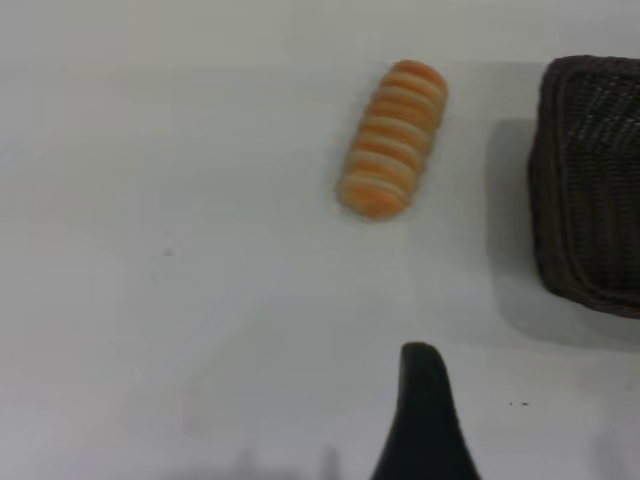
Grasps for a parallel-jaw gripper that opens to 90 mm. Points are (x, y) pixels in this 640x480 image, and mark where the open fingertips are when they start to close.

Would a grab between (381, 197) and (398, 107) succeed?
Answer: No

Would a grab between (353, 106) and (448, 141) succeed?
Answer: Yes

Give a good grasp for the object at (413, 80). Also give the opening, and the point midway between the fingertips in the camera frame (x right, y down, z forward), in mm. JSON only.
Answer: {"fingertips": [[345, 128], [439, 161]], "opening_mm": 85, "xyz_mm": [56, -88, 528]}

